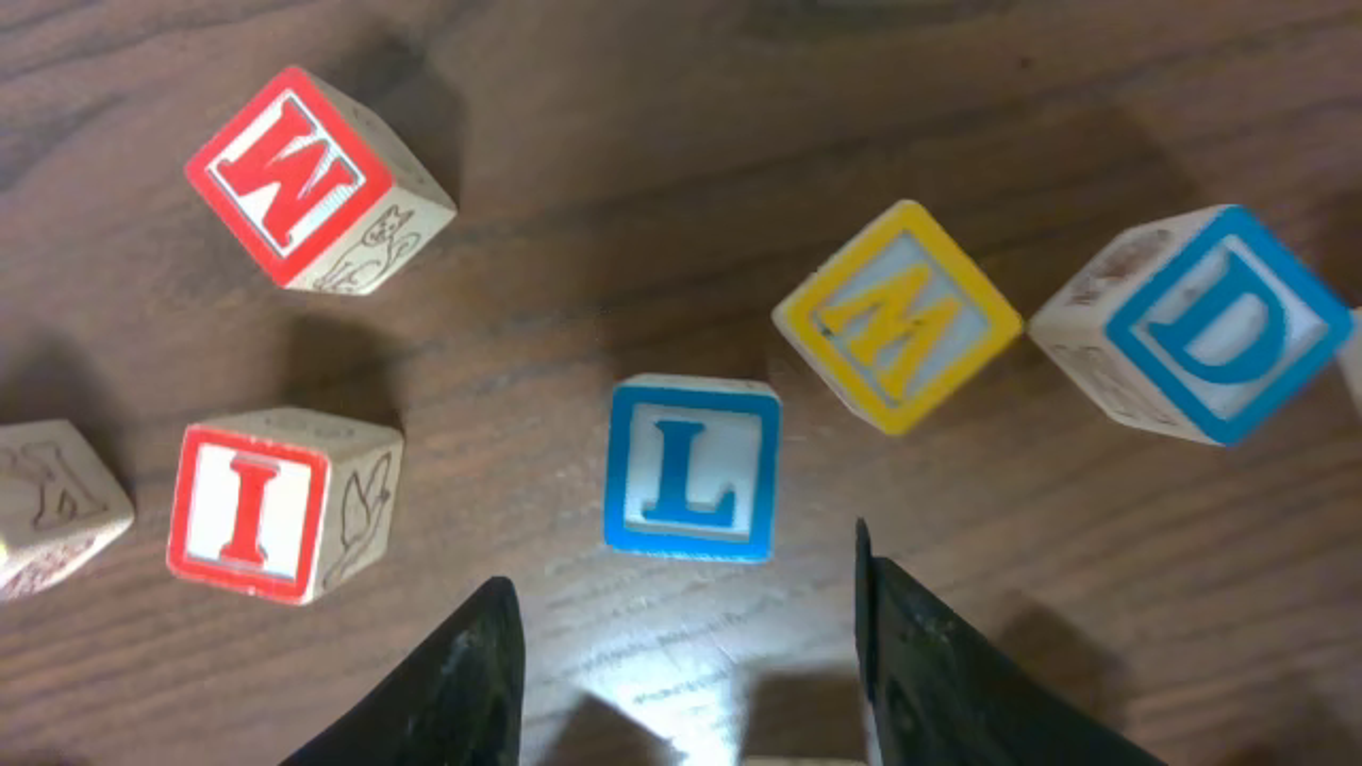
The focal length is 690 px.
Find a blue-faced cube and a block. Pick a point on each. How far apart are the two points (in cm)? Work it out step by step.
Blue-faced cube: pixel (692, 424), depth ≈ 12.0 cm
Block: pixel (305, 173), depth ≈ 12.7 cm
Difference in the image plane ≈ 8.5 cm
Depth difference = 12.7 - 12.0 = 0.7 cm
Total distance = sqrt(difference in the image plane^2 + depth difference^2) = sqrt(8.5^2 + 0.7^2) = 8.5 cm
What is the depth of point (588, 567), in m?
0.157
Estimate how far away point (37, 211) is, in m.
0.163
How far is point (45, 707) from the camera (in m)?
0.169
